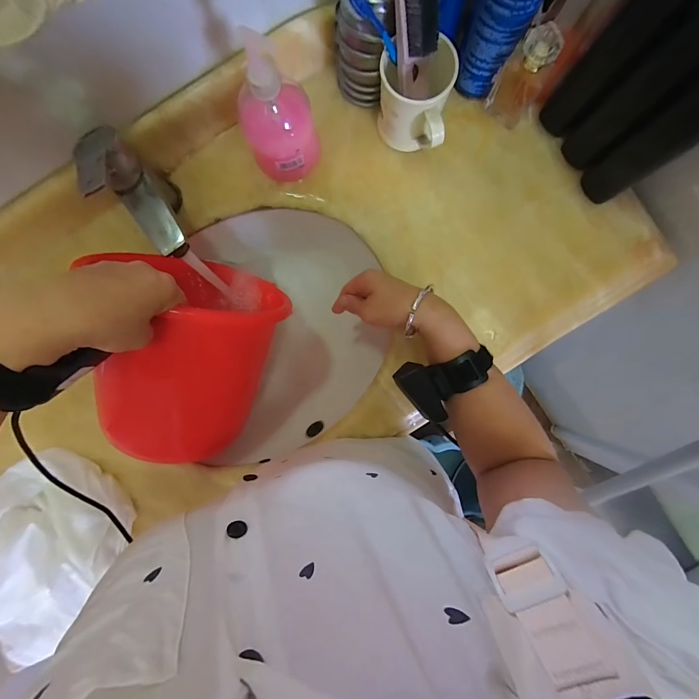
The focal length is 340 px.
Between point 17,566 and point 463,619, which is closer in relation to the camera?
point 463,619

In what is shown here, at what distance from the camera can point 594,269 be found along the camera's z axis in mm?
445

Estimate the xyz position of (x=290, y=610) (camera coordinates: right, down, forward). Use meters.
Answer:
(-0.030, 0.132, 0.173)

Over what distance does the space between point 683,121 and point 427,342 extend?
1.036ft

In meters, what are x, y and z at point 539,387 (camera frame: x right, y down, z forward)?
(0.668, 0.135, 1.205)

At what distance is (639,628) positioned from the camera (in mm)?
145

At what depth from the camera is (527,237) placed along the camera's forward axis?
45.2 cm

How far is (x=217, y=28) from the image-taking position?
0.356m

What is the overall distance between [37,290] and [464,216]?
0.436 metres

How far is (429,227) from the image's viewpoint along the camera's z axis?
44.2cm

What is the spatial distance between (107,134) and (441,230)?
15.13 inches

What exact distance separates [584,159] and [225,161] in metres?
0.460

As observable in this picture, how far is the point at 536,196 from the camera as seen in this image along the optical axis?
452 millimetres

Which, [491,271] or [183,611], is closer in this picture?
[183,611]

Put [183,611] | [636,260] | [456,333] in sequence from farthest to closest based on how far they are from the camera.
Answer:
[636,260], [456,333], [183,611]

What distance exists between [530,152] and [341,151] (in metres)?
0.248

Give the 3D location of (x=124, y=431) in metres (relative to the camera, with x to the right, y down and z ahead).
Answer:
(-0.258, 0.095, 0.393)

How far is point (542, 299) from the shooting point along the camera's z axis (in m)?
0.454

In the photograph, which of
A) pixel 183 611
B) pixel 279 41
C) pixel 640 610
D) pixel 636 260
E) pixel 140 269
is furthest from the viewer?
pixel 636 260

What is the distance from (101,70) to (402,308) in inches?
14.92

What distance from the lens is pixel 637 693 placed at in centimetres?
12.9

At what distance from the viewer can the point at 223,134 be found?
18.09 inches

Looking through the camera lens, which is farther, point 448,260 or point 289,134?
point 448,260
